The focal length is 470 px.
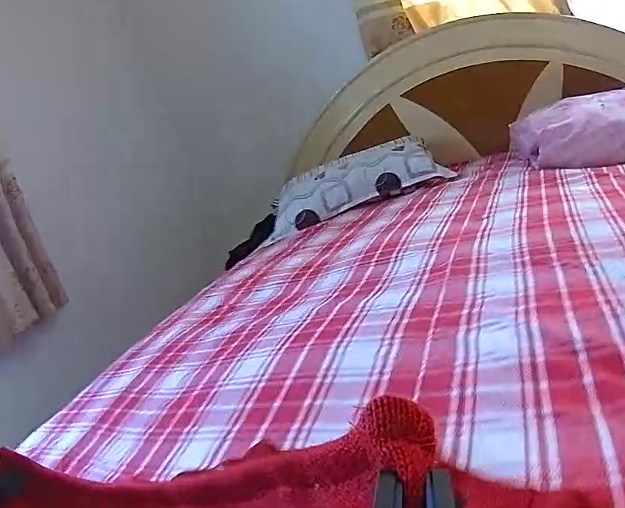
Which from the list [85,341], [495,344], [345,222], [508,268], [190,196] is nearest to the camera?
[495,344]

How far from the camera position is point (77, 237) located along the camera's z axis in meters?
1.722

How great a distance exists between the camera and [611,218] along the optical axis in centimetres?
67.8

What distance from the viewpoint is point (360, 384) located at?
1.583ft

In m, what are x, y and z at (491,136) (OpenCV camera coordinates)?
(0.637, -0.461, 1.631)

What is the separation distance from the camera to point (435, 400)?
1.340ft

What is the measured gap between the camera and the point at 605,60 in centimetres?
133.1

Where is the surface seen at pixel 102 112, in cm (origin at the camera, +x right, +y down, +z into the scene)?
(-96.8, -68.0, 194.2)

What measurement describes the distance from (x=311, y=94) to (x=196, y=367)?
150.7cm

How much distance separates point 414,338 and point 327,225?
2.891ft

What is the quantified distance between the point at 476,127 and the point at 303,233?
2.571 feet

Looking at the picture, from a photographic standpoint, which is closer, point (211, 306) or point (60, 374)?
point (211, 306)

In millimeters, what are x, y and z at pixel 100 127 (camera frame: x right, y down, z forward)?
(-962, -602, 1924)

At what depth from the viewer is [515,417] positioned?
13.30 inches

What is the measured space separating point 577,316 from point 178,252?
1.961 m

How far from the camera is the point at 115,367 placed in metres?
0.897

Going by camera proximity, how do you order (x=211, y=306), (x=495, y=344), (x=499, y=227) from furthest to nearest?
(x=211, y=306), (x=499, y=227), (x=495, y=344)

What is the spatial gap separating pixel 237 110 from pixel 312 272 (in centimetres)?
138.0

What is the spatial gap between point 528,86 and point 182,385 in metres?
1.497

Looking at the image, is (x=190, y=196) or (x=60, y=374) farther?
(x=190, y=196)

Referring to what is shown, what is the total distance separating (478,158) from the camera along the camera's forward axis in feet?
5.501

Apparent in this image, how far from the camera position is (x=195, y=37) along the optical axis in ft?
6.823
